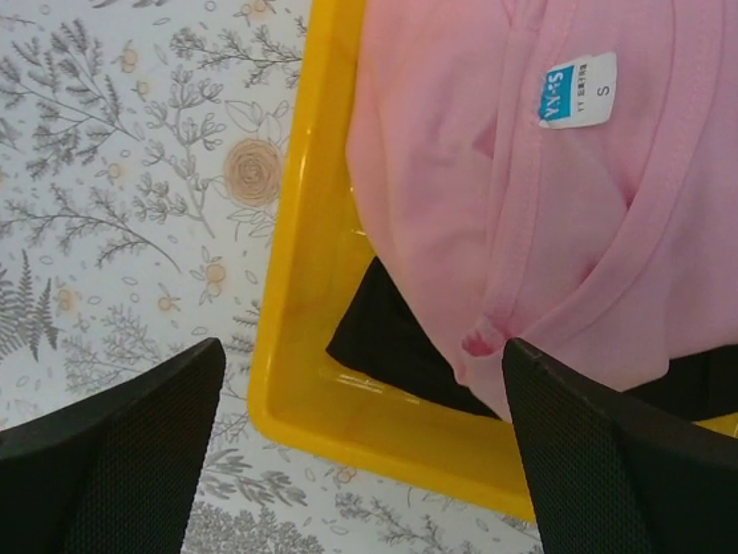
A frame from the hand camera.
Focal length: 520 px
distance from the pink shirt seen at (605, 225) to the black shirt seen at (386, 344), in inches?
Roughly 4.9 inches
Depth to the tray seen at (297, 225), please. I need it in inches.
Roughly 9.3 inches
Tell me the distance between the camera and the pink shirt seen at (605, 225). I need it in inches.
Roughly 7.7 inches
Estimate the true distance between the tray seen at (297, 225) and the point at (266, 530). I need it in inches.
Roughly 8.3 inches
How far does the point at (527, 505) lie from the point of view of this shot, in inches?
Roughly 8.8 inches
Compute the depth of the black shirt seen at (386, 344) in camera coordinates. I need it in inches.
Roughly 10.7 inches
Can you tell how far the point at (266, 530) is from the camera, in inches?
Roughly 13.0 inches
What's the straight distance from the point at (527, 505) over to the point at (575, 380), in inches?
Roughly 5.6 inches
